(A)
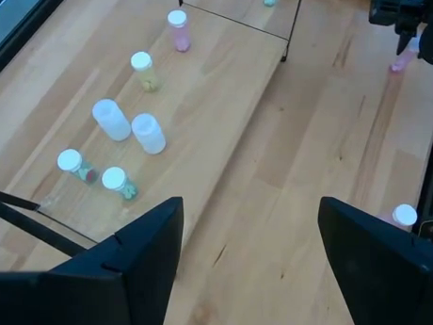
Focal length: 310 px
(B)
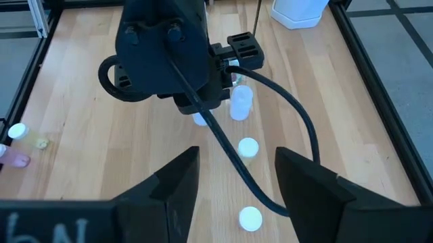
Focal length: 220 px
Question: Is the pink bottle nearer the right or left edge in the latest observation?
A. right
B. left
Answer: B

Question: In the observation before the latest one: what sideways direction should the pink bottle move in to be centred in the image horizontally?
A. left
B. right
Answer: A

